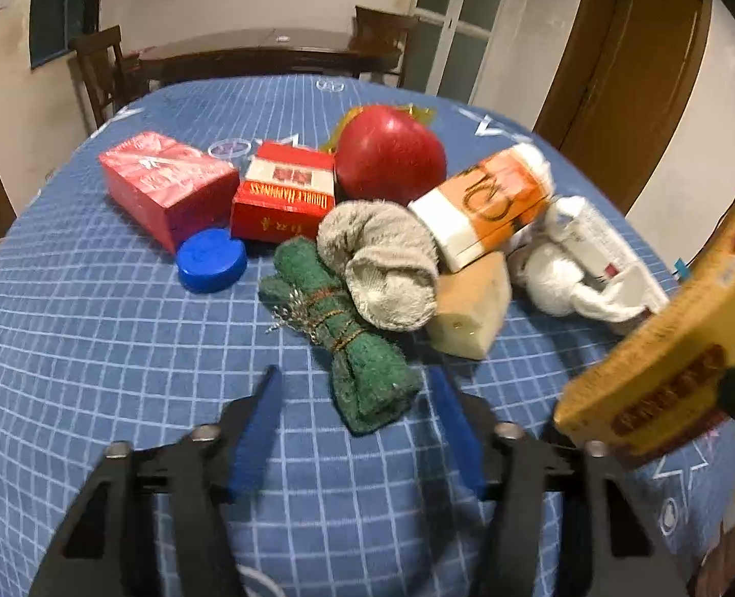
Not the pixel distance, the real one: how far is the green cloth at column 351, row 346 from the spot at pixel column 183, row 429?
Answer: 7.7 centimeters.
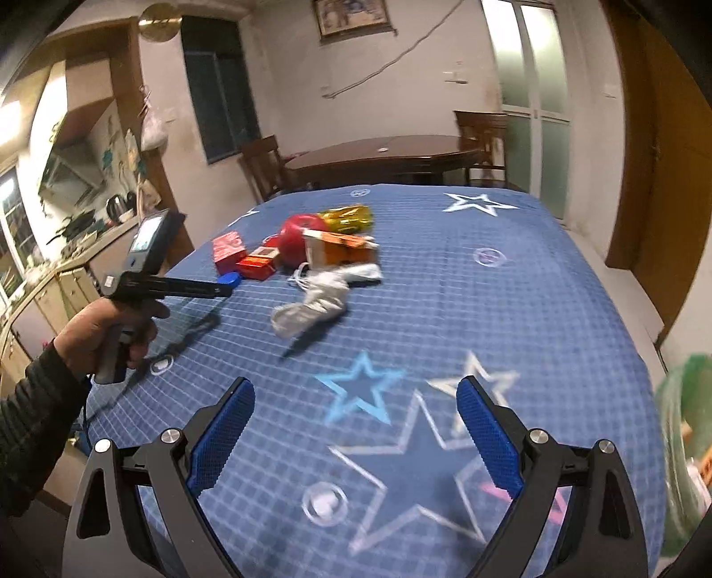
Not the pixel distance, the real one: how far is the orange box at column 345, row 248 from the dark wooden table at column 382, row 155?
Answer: 92.9 centimeters.
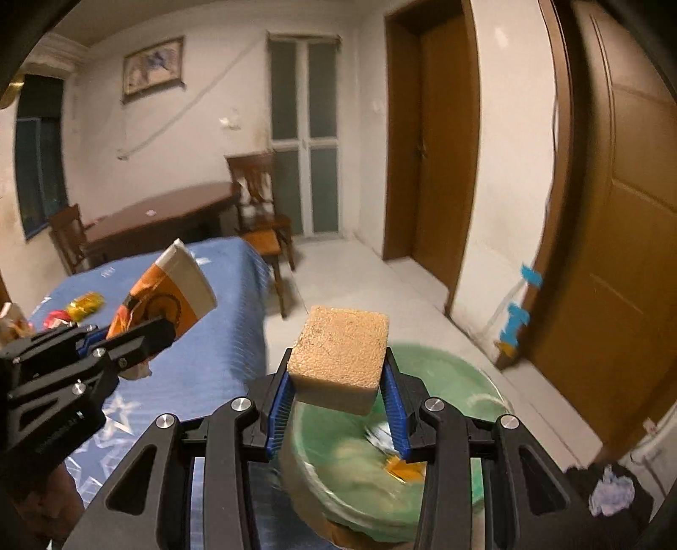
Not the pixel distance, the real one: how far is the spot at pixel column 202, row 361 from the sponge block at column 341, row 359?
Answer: 28.0 centimeters.
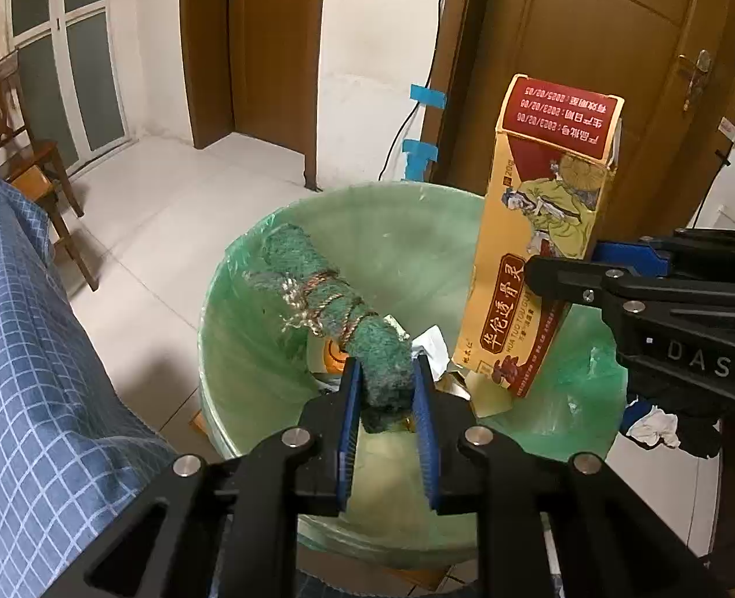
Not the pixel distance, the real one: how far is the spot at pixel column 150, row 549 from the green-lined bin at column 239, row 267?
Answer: 14.4 centimeters.
